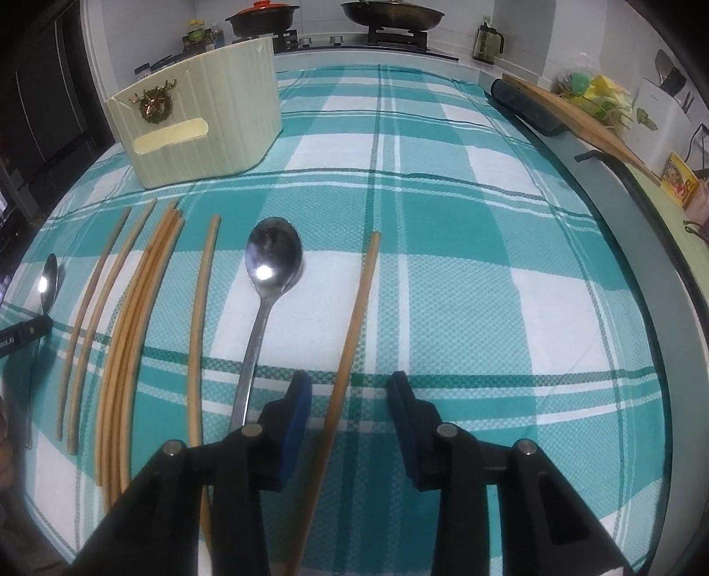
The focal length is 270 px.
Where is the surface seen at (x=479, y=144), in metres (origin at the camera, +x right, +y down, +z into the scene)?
(0.153, -0.192, 0.254)

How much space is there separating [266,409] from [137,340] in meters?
0.109

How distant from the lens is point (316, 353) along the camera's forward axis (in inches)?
5.18

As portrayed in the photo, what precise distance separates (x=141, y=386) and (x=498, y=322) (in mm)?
209

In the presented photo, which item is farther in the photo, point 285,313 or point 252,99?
point 252,99

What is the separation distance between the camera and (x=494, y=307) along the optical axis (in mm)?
144

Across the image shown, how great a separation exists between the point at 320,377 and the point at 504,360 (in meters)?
0.097

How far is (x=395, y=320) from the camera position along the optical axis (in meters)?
0.141

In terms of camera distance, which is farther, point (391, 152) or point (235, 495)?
point (391, 152)

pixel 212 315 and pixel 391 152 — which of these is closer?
pixel 212 315

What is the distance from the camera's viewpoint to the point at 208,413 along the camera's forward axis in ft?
0.375

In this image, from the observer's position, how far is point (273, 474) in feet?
0.197

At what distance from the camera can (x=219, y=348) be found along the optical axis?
13.2cm

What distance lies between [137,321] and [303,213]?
0.448 feet

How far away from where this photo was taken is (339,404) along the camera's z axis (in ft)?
0.389

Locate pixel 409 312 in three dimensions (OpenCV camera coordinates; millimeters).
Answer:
(32, 3, 143)

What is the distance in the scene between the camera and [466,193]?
199 mm

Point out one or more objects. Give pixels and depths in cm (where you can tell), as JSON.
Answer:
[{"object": "lone wooden chopstick", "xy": [355, 319], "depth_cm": 14.1}, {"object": "cream utensil holder", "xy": [200, 124], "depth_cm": 16.6}, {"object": "cutting board", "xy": [590, 120]}]
